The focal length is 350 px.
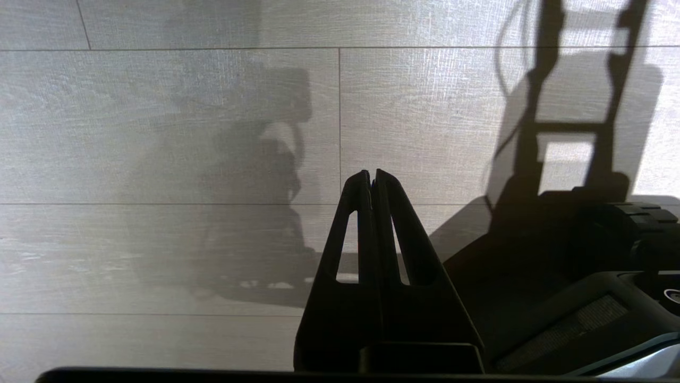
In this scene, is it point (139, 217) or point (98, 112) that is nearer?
point (98, 112)

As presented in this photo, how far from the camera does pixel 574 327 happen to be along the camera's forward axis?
11.38 inches

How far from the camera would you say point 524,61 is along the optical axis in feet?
1.28

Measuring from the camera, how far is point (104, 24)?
1.257ft

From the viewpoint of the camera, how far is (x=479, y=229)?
478 millimetres

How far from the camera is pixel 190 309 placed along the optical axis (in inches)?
21.74

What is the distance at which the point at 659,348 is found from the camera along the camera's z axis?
0.792 feet

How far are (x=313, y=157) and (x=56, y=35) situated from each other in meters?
0.32

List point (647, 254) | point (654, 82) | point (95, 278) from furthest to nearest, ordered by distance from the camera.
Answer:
point (95, 278) > point (654, 82) > point (647, 254)

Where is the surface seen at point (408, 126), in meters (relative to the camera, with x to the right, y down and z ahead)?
(0.079, -0.082, 0.422)

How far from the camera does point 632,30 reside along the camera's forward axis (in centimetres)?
37.4

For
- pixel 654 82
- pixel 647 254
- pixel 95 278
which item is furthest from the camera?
pixel 95 278

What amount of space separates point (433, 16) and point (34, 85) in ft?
1.55

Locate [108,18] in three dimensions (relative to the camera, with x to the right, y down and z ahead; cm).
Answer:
(-26.0, -19.4, 38.1)

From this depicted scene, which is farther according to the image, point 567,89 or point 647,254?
point 567,89

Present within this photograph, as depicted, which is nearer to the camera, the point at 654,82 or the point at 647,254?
the point at 647,254

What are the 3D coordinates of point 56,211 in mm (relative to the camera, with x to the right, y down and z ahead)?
(-407, 25, 487)

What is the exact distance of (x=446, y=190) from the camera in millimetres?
456

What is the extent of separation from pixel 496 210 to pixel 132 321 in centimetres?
59.5

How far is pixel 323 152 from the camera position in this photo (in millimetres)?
437

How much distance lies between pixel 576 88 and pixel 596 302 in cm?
24.6

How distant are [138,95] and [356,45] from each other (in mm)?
266

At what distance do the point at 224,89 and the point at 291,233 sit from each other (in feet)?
0.67
